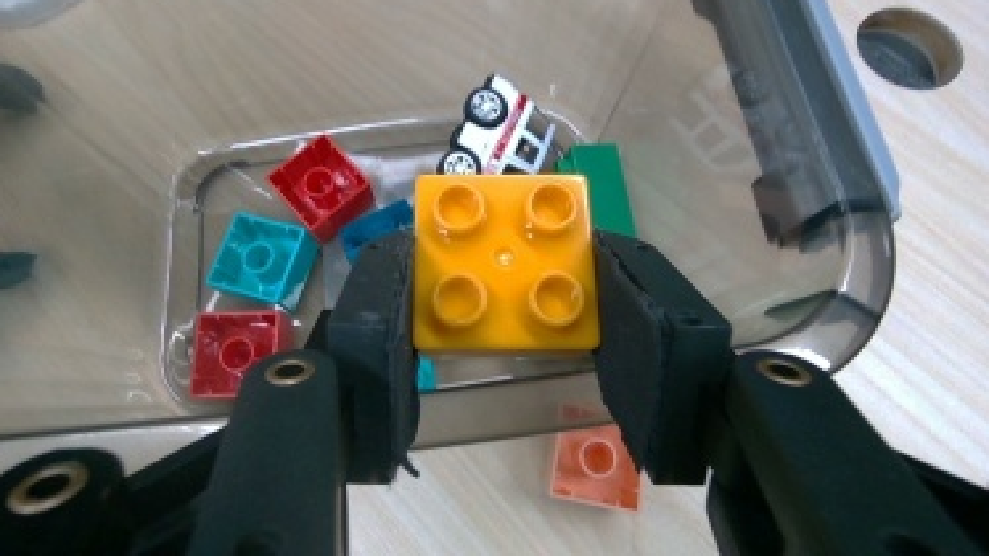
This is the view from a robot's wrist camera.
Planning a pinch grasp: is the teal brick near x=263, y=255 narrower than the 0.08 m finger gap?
Yes.
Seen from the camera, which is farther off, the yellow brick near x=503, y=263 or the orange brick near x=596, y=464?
The orange brick.
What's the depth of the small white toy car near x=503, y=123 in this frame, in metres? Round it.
Roughly 0.23 m.
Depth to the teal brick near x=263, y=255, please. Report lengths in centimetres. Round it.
Roughly 23 cm.
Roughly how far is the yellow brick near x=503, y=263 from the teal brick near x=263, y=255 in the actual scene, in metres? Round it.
Roughly 0.16 m.
